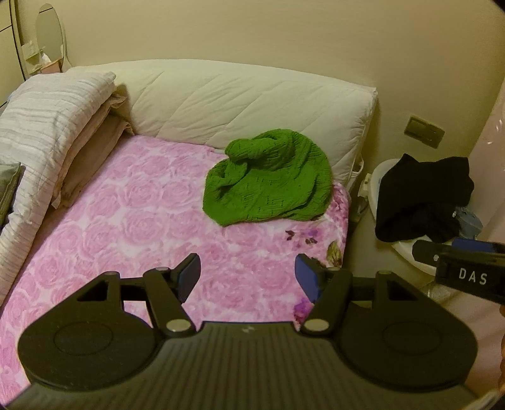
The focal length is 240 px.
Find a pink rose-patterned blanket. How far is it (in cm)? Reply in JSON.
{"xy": [132, 227], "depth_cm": 57.6}
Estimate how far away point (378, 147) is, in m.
0.788
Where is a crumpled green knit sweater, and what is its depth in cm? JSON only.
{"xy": [268, 179], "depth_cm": 61.7}
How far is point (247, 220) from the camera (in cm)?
57.9
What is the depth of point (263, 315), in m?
0.436
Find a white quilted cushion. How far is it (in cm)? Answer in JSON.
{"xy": [246, 104], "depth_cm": 64.9}
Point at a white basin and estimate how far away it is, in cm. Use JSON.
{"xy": [407, 252], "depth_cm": 50.2}
